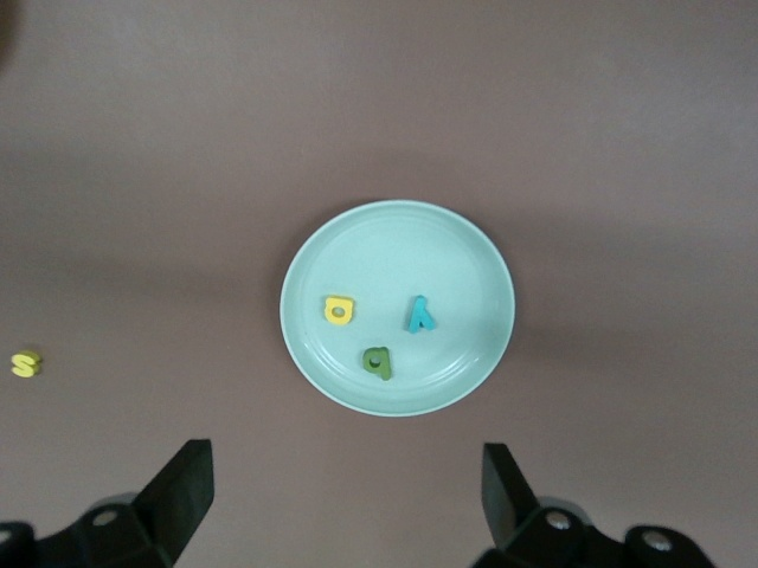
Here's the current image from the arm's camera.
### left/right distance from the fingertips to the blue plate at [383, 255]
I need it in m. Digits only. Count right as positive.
0.014

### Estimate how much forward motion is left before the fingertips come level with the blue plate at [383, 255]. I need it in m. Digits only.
0.236

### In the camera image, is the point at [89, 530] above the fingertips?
no

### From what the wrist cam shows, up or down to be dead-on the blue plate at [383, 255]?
up

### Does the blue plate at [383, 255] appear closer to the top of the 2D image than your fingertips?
yes

